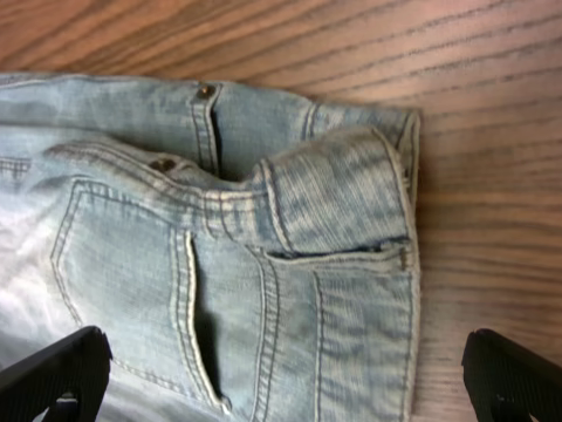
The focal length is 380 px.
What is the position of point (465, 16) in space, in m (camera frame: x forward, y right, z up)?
(0.147, 0.073, 0.076)

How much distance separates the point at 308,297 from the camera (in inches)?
7.12

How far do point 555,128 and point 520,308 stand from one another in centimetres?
7.8

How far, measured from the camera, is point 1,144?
0.25 meters

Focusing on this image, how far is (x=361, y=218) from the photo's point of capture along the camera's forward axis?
148 mm

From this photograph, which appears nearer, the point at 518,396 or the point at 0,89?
the point at 518,396

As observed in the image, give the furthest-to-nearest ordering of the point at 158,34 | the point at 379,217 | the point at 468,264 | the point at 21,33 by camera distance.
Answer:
the point at 21,33
the point at 158,34
the point at 468,264
the point at 379,217

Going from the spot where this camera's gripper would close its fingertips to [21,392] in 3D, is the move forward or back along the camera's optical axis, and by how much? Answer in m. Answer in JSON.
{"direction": "back", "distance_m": 0.029}

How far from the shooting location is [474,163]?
0.521 ft

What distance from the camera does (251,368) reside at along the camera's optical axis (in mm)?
203

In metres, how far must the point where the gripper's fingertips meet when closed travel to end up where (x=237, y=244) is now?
0.09

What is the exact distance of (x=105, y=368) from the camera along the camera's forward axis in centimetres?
9.5

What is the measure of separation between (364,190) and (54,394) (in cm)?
11.2

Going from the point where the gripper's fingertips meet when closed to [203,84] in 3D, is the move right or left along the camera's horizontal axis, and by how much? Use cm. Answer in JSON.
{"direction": "left", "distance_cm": 4.0}

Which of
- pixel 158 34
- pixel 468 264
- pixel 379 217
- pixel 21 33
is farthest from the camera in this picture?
pixel 21 33

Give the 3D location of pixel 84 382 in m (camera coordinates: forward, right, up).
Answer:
(0.085, -0.044, -0.039)

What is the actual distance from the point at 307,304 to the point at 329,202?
59 mm

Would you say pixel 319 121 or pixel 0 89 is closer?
pixel 319 121

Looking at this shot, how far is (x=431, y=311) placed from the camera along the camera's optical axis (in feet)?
0.59

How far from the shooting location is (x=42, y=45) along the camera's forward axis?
231mm

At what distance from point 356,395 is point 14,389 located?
0.16 metres

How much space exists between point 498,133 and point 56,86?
238 millimetres

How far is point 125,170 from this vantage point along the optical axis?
0.639ft

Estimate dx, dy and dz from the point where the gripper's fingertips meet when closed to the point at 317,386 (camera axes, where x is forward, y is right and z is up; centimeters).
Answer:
(9.7, 1.8, -5.4)

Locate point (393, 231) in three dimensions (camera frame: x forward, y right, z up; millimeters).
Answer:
(150, 45, -8)

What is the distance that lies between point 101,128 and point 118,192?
4.6cm

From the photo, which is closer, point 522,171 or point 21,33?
point 522,171
